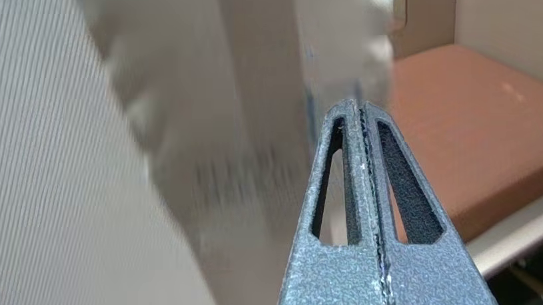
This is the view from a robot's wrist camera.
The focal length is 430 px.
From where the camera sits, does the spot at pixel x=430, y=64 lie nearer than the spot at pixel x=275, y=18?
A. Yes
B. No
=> B. No
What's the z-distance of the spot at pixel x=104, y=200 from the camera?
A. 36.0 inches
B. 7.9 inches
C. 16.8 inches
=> B. 7.9 inches
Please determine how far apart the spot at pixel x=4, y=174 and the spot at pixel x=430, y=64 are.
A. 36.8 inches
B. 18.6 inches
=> A. 36.8 inches
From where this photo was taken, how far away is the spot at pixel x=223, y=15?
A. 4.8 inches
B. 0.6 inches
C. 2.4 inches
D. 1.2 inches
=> A. 4.8 inches
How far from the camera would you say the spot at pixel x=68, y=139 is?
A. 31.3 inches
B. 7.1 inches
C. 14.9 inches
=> B. 7.1 inches
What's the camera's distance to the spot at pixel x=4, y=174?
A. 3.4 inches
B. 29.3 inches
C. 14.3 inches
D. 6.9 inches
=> D. 6.9 inches
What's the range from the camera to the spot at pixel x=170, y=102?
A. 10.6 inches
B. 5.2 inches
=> B. 5.2 inches
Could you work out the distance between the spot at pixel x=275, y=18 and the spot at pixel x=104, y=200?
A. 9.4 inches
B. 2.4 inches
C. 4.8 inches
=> C. 4.8 inches
